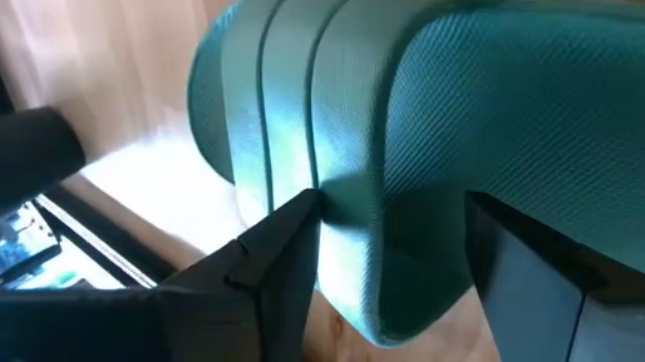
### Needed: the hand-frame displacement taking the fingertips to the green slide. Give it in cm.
1.7 centimetres to the right, 2.9 centimetres up, 1.9 centimetres forward

